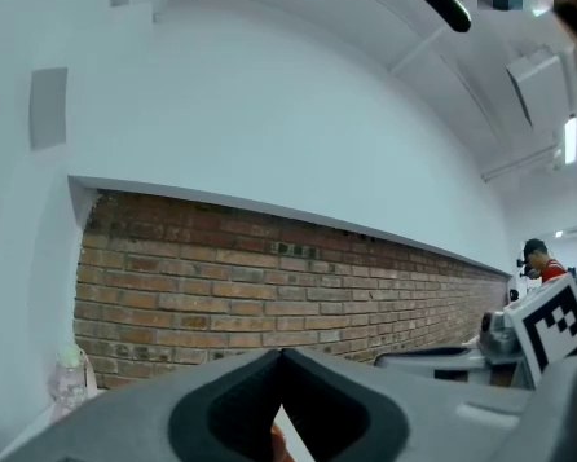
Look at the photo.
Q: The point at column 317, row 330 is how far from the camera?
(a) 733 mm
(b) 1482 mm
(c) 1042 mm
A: a
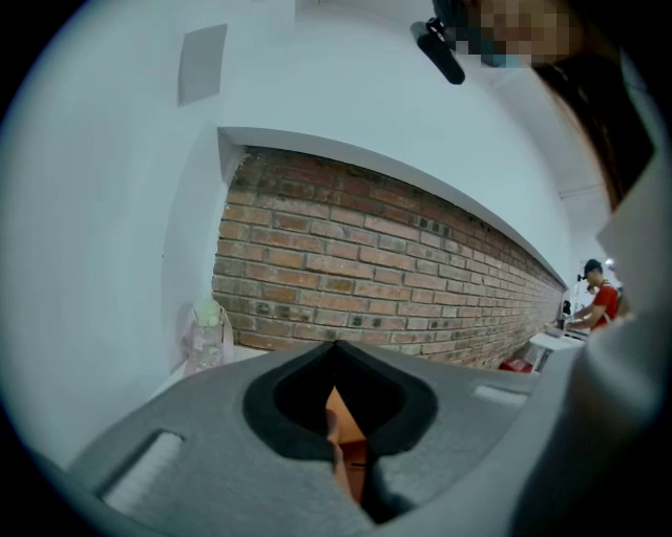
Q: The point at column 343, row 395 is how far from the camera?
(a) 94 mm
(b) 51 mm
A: a
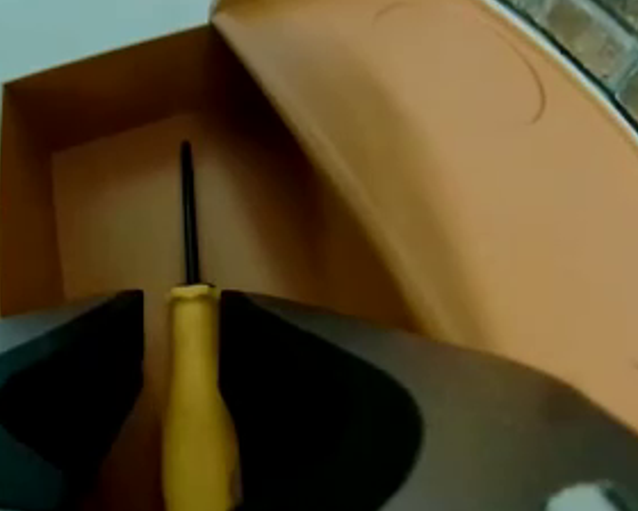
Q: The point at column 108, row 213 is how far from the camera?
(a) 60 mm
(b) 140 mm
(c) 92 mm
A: b
